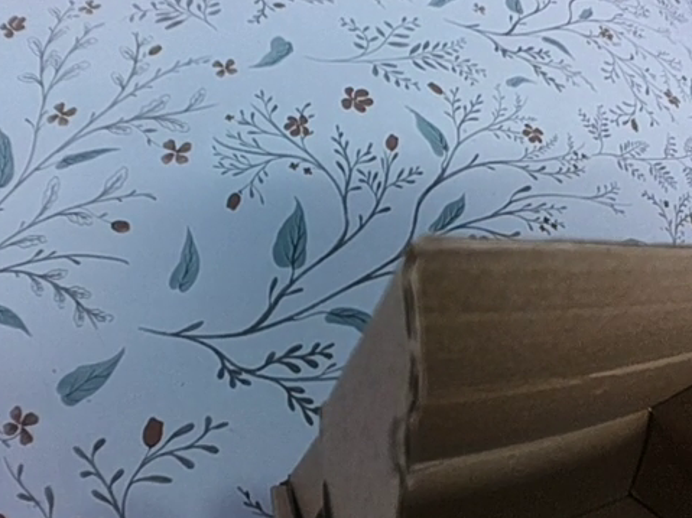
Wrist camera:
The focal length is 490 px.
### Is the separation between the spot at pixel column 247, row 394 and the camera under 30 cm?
Yes

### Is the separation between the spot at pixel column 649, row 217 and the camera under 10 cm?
No

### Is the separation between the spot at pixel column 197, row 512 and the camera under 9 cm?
No

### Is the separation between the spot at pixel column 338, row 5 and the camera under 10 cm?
No

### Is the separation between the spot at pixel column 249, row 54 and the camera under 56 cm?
Yes

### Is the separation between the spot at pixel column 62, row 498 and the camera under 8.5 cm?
No

